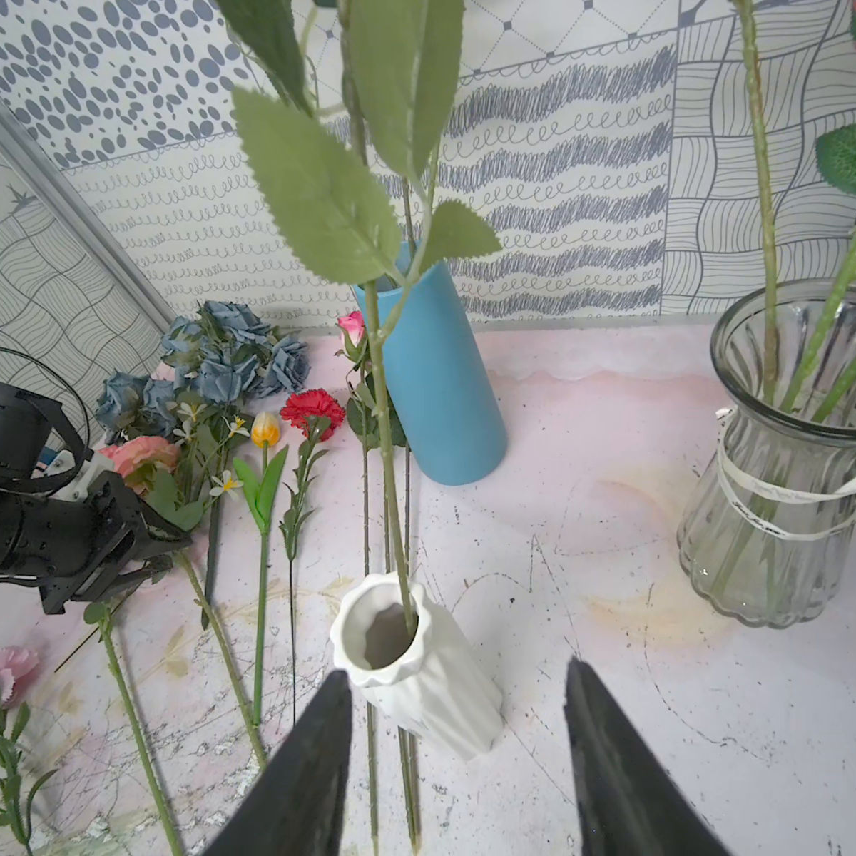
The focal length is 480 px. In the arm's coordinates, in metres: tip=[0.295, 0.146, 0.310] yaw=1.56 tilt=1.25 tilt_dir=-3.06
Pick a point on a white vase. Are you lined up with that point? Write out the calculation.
White vase: at (433, 688)
Going straight down, the gripper lands at: (573, 853)
Offset right in the image ≈ -0.051 m
Offset up in the image ≈ 0.048 m
Image right, in the arm's axes = (cos(yaw), sin(yaw)) = (cos(1.56), sin(1.56)) = (0.011, 1.000)
Image up, in the arm's axes = (-sin(yaw), cos(yaw)) = (-1.000, 0.011)
Move = offset right × image right + offset up × image up = -0.051 × (0.011, 1.000) + 0.048 × (-1.000, 0.011) = (-0.049, -0.050) m
Target = tip + move = (0.295, 0.146) + (-0.049, -0.050) = (0.246, 0.096) m
Length of the move = √((-0.049)² + (-0.050)²) = 0.070 m
Lined up (within 0.02 m)? 0.070 ≥ 0.02, so no
